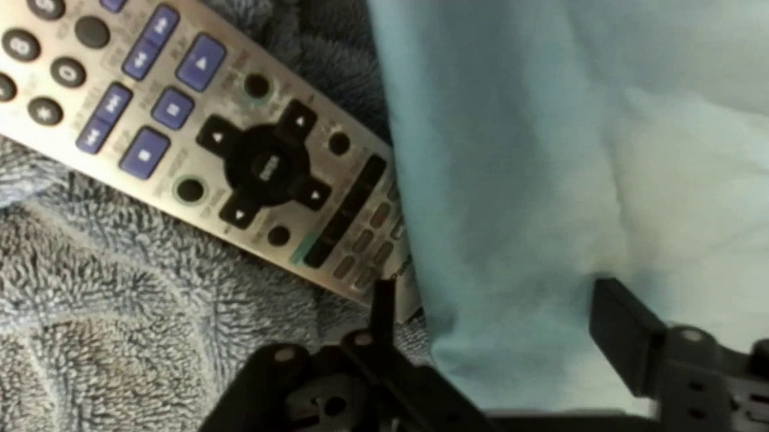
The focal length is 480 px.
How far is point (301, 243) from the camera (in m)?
0.144
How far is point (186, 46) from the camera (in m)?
0.116
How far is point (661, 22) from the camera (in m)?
0.156
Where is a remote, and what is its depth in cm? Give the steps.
Location: (200, 158)
Endpoints: (158, 208), (241, 33)
Span in the image = √((241 - 158)² + (208 - 33)²) = 194 px
Physical span ≈ 4.9 cm
Distance = focal length × physical span / span in the image = 480 × 4.9 / 194 = 12.1 cm
